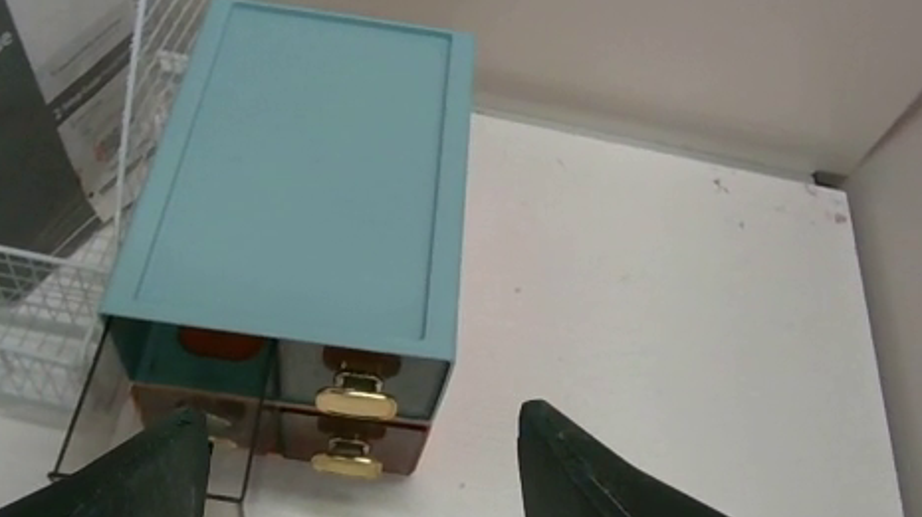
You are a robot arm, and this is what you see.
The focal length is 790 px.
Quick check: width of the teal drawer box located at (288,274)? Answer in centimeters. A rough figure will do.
16 cm
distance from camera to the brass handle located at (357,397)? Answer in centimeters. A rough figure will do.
37 cm
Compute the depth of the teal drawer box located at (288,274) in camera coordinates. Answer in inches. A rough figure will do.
15 in
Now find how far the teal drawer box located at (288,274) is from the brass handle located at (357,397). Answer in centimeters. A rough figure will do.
7 cm
